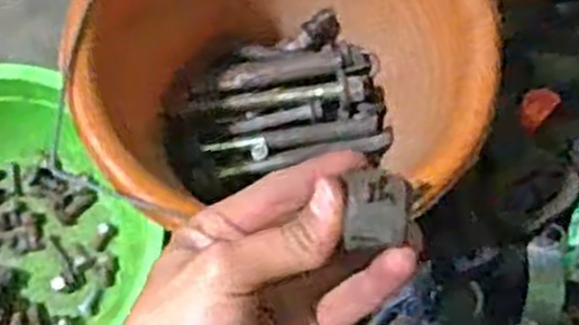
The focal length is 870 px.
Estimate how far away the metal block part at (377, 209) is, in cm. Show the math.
Edge pixels: (373, 166), (373, 252)
True size ≈ 3.0 cm
Apparent size = 252 − 166 = 86 px
Distance from the camera = focal length × true size ÷ apparent size = 870 × 3.0 ÷ 86 = 30.3 cm
